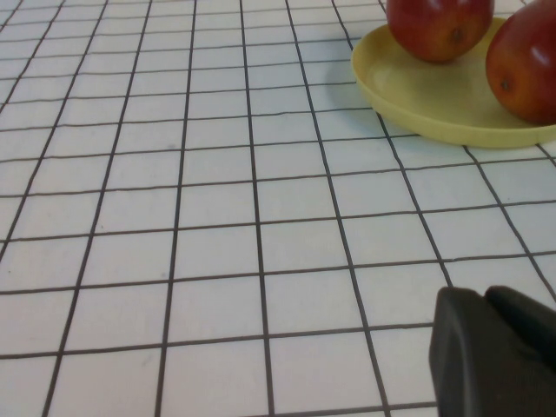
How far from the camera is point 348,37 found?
502 mm

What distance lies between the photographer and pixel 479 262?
0.951ft

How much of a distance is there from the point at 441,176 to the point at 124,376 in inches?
8.96

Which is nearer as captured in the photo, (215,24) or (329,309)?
(329,309)

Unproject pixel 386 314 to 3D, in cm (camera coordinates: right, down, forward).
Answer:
(5.7, 5.0, 26.7)

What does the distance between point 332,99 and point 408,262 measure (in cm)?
17.8

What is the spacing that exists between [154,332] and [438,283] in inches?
5.89

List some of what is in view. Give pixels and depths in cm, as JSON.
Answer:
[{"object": "yellow plate", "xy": [434, 104], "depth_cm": 40.5}]

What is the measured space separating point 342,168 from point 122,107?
0.187m

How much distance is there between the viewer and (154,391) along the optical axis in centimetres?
24.0

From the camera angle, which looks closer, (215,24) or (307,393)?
(307,393)

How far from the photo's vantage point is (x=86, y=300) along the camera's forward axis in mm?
280

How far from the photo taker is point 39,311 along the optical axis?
0.276 metres

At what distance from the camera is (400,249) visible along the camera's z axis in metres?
0.298

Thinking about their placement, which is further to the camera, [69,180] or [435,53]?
[435,53]

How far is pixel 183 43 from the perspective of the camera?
503 mm

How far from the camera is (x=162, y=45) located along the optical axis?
0.501 meters

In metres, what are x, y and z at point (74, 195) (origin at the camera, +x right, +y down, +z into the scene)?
(-0.130, -0.013, 0.343)
